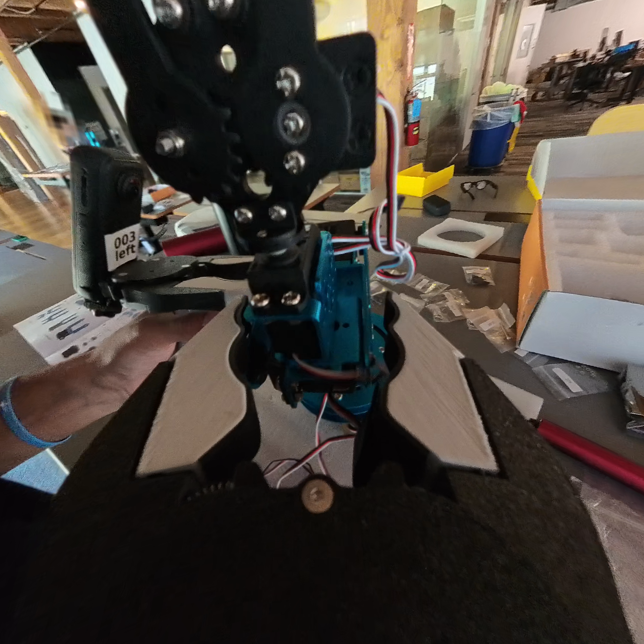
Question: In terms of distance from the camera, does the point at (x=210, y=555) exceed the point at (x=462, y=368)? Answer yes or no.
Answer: no

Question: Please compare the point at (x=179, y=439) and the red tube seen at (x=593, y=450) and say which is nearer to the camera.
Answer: the point at (x=179, y=439)

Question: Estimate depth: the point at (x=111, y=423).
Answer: 6.9cm

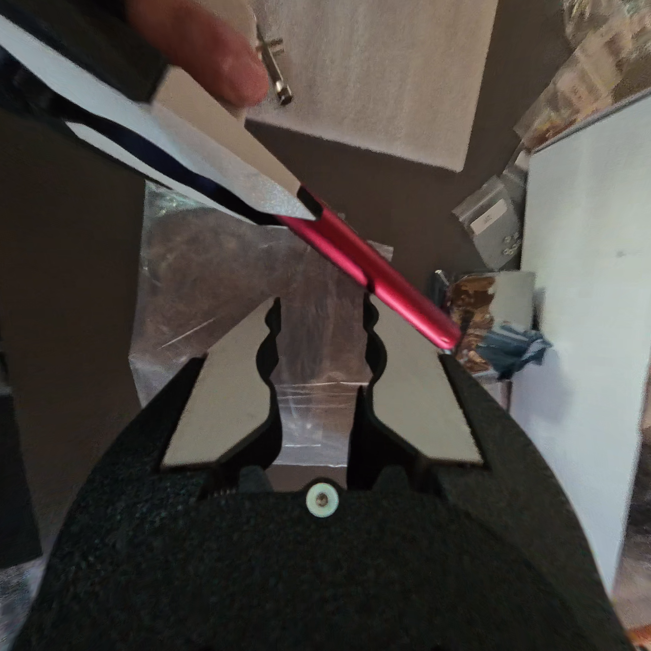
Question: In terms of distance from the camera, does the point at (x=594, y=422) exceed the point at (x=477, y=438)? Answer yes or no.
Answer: yes

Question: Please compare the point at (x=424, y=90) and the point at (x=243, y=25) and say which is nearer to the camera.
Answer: the point at (x=243, y=25)

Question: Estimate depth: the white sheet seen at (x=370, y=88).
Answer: 18.1cm

